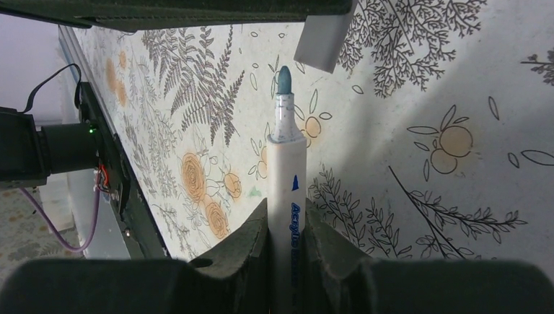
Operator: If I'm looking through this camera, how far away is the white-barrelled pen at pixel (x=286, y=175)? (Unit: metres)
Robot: 0.092 metres
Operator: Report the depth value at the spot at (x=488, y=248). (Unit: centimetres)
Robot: 9.2 centimetres
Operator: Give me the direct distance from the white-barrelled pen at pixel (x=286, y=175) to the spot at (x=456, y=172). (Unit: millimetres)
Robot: 55 millimetres
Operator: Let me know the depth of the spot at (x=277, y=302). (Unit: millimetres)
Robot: 102 millimetres
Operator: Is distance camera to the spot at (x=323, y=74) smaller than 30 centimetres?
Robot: Yes
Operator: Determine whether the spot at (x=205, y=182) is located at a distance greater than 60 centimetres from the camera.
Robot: No
